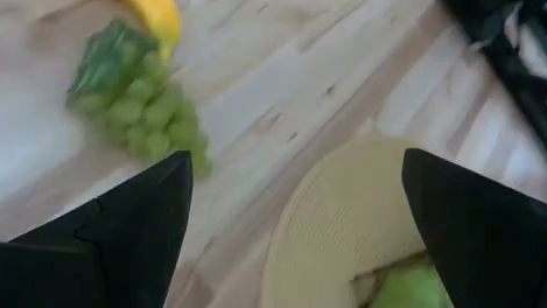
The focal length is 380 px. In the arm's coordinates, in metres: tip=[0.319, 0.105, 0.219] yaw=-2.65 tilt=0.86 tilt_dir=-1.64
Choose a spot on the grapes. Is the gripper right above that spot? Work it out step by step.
Grapes: at (137, 107)
Going straight down, the gripper lands at: (126, 213)
Gap right in the image ≈ -0.010 m (measured in the arm's xy plane; from this camera angle, the point appears right of the landing spot)
Gap up in the image ≈ 0.071 m
Image right, in the arm's axes = (cos(yaw), sin(yaw)) = (cos(-2.65), sin(-2.65)) = (-0.882, -0.472)
Image up, in the arm's axes = (-sin(yaw), cos(yaw)) = (0.472, -0.882)
Move = gap right × image right + gap up × image up = -0.010 × (-0.882, -0.472) + 0.071 × (0.472, -0.882) = (0.042, -0.058) m
New position = tip + move = (0.319, 0.105) + (0.042, -0.058) = (0.361, 0.047) m
Length of the move = √(0.042² + (-0.058)²) = 0.072 m
Lined up (within 0.02 m)? 0.072 ≥ 0.02, so no
